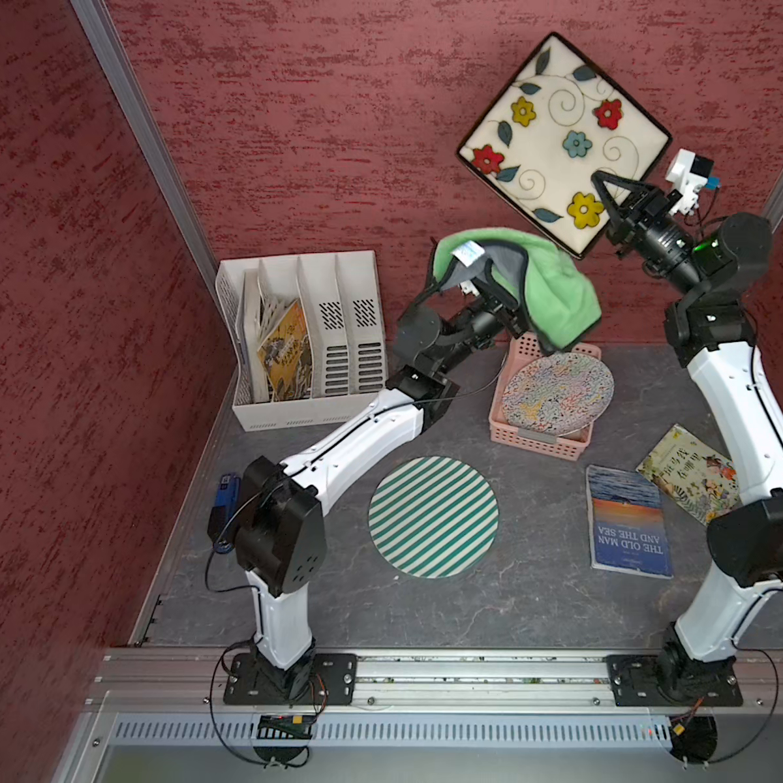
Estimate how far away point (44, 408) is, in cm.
65.7
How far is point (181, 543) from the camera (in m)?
0.933
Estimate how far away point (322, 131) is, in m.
0.856
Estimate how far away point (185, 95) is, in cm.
81.5
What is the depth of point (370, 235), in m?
1.024
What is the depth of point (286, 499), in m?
0.527
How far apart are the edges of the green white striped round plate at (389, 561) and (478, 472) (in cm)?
24.9
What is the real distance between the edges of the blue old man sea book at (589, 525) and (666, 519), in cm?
16.1
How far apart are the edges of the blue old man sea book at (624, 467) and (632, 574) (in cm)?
21.6
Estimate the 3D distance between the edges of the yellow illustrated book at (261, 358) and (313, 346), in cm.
14.4
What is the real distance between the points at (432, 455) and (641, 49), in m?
0.814
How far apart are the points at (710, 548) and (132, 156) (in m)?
1.087
